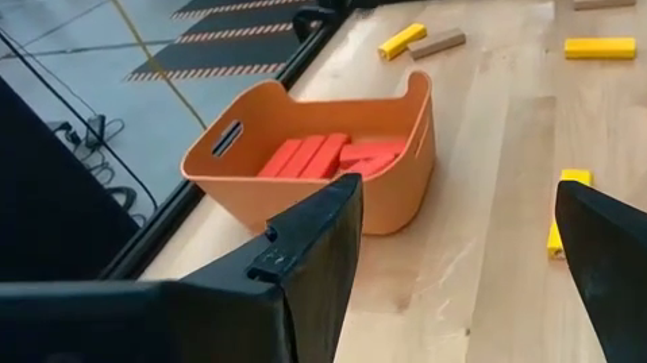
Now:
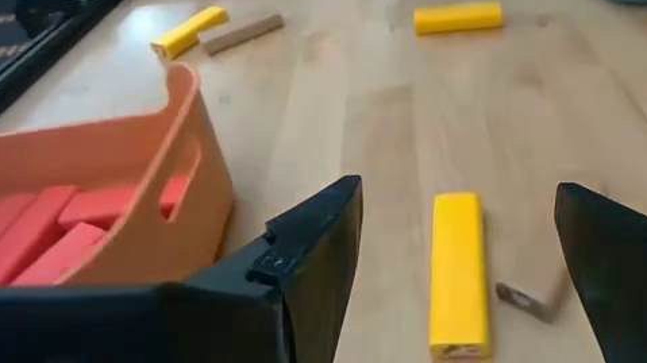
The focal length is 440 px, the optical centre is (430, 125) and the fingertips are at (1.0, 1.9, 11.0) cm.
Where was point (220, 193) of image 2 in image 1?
[430, 155]
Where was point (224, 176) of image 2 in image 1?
[433, 144]
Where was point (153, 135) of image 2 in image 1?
[393, 112]
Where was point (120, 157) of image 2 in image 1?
[371, 122]
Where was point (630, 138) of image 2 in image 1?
out of view
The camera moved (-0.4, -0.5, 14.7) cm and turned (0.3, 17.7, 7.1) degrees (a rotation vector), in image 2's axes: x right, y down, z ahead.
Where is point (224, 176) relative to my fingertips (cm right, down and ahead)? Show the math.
Match in image 1: (433, 144)
Lens distortion: small
With the camera's turn undone = (433, 144) rotated by (-0.3, -17.7, -7.1) degrees = (296, 155)
Shift in x = 296 - 224 = 72 px
Pixels from centre = 296 - 430 = -134 px
Depth = (focal length * move right - pixels from centre * move ahead) / shift = (440 * (-0.4) - (-134) * 14.7) / 72 = (-176 - (-1969.8)) / 72 = 1793.8 / 72 = 24.9 cm
Right of the camera = (x - centre x) * depth / focal length = (224 - 430) * 24.9 / 440 = -11.7 cm
Down from the camera = (y - centre y) * depth / focal length = (176 - 125) * 24.9 / 440 = 2.9 cm
From the fingertips = (right, down, depth) - fingertips = (-11.7, 2.9, 24.9) - (1.0, 1.9, 11.0) = (-12.7, 1.0, 13.9) cm
Would the fingertips close on that exact spot? no
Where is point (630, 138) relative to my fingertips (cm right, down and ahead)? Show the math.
Match in image 1: out of view, so can't triangulate
Depth ≈ 25.9 cm
Right of the camera = (x - centre x) * depth / focal length = (630 - 430) * 25.9 / 440 = 11.8 cm
Down from the camera = (y - centre y) * depth / focal length = (138 - 125) * 25.9 / 440 = 0.8 cm
From the fingertips = (right, down, depth) - fingertips = (11.8, 0.8, 25.9) - (1.0, 1.9, 11.0) = (10.8, -1.1, 14.9) cm
Would the fingertips close on that exact spot? no
